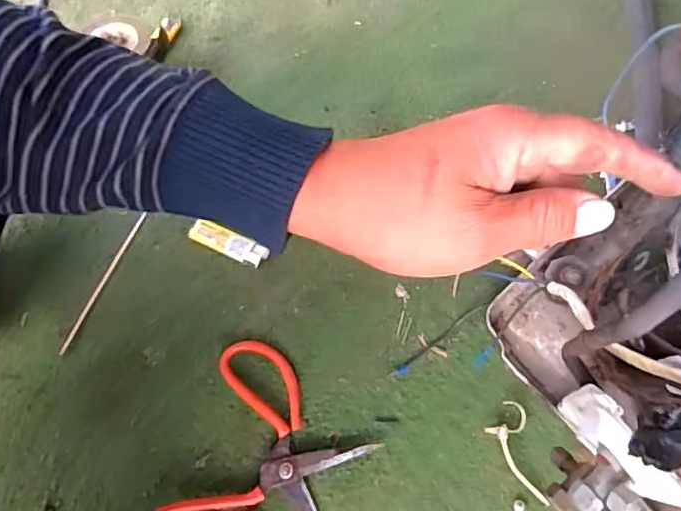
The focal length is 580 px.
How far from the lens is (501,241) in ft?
0.78

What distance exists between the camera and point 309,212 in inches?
10.06

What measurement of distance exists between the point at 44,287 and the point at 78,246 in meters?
0.05

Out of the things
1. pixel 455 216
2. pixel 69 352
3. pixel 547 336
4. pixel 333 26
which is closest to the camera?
pixel 455 216

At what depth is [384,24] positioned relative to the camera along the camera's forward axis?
0.69 m

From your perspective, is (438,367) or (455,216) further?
(438,367)

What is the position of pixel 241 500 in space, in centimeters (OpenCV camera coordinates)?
(-7.9, 20.5, 53.4)

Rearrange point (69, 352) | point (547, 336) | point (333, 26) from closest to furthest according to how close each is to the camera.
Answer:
point (547, 336), point (69, 352), point (333, 26)

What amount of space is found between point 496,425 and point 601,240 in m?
0.21

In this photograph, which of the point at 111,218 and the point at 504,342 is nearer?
the point at 504,342

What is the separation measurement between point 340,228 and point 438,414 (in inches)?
13.64

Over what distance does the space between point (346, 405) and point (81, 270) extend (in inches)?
12.03

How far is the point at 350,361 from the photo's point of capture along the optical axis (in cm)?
56.4

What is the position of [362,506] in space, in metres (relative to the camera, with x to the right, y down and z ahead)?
(0.023, 0.215, 0.533)

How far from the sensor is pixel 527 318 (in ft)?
1.76

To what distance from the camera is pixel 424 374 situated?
56.0cm

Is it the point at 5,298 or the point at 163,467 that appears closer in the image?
the point at 163,467

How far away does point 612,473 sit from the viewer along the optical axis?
36.7cm

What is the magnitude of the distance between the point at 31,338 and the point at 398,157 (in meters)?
0.52

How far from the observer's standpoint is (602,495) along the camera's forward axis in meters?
0.37

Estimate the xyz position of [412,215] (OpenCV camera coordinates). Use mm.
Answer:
(31, -17, 238)

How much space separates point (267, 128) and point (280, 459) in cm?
35.5

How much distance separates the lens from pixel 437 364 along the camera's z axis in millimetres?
561
